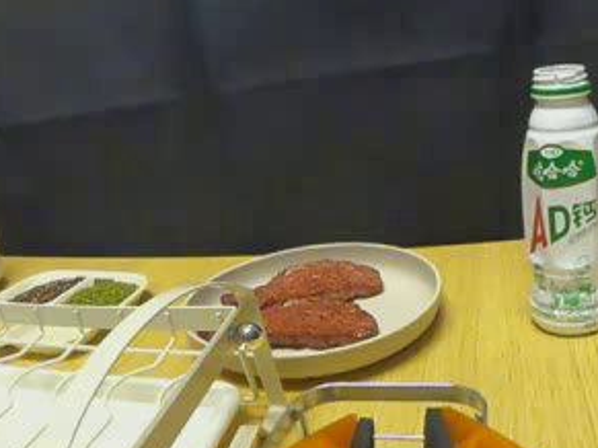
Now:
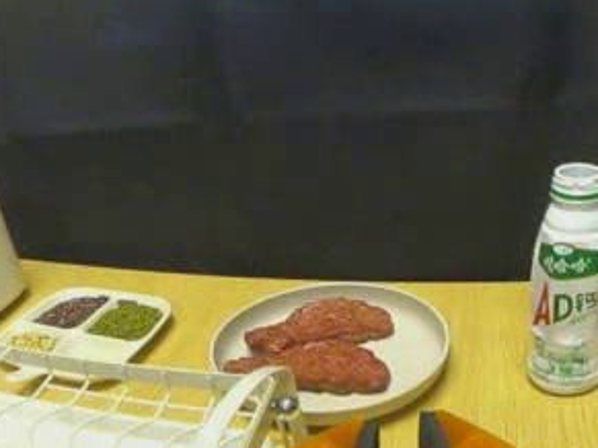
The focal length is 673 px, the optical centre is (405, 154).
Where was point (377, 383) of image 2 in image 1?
[362, 333]
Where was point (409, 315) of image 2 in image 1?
[399, 269]
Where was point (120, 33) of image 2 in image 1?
[99, 14]
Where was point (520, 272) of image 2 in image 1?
[521, 234]
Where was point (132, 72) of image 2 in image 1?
[111, 52]
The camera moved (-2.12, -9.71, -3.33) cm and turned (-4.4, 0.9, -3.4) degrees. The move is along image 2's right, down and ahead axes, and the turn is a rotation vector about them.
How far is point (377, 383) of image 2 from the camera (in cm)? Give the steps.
In image 1: (362, 333)
Lens distortion: too large to triangulate
Depth: about 47.7 cm
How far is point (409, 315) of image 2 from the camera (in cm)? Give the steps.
In image 1: (399, 269)
Lens distortion: too large to triangulate
Depth: about 58.2 cm
